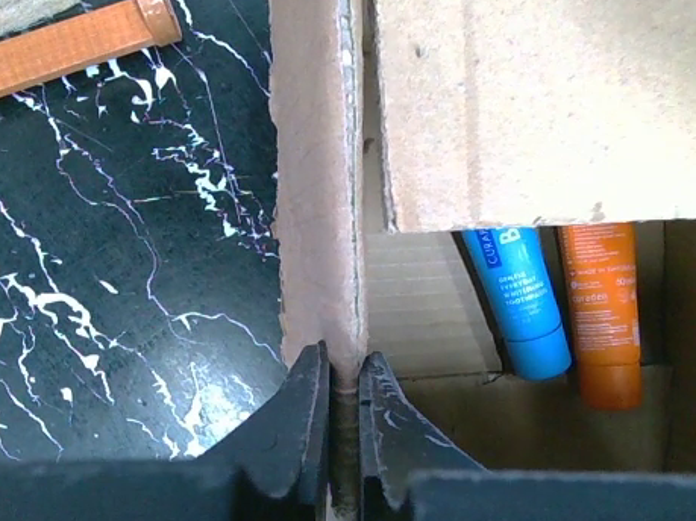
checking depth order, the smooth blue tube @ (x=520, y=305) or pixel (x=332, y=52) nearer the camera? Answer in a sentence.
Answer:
Out of the smooth blue tube @ (x=520, y=305) and pixel (x=332, y=52), closest to the camera is pixel (x=332, y=52).
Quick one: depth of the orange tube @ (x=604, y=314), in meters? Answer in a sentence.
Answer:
Relative to the camera, the orange tube @ (x=604, y=314) sits at a depth of 0.283 meters.
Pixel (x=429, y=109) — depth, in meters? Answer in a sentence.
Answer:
In camera coordinates, pixel (x=429, y=109) has a depth of 0.124 meters.
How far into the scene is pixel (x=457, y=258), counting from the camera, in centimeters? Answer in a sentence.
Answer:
The distance between the lens and pixel (x=457, y=258) is 29.9 centimeters.
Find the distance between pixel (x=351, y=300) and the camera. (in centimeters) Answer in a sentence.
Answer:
The depth of pixel (x=351, y=300) is 12.4 centimeters.
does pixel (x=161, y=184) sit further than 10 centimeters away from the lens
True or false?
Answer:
True.
